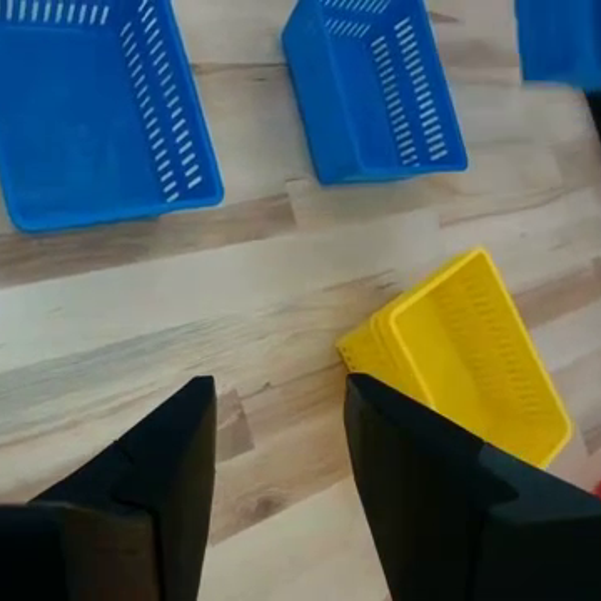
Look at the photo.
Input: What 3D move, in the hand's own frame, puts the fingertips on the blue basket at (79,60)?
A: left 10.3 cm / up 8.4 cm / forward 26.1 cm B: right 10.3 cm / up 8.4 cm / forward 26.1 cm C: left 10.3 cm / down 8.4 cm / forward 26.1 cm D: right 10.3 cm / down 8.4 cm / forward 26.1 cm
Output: A
